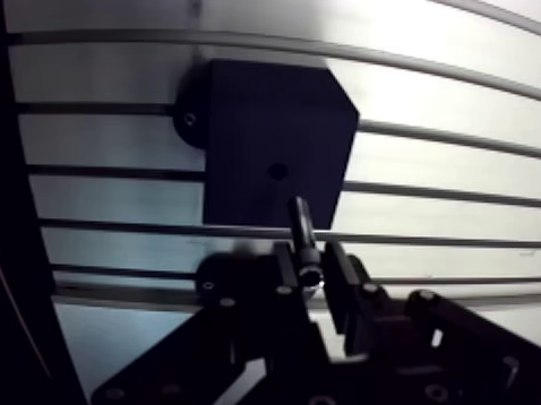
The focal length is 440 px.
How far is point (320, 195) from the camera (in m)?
0.231
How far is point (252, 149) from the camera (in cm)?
21.4
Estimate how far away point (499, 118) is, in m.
0.275
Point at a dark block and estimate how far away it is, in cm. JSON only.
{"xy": [277, 141], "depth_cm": 21.2}
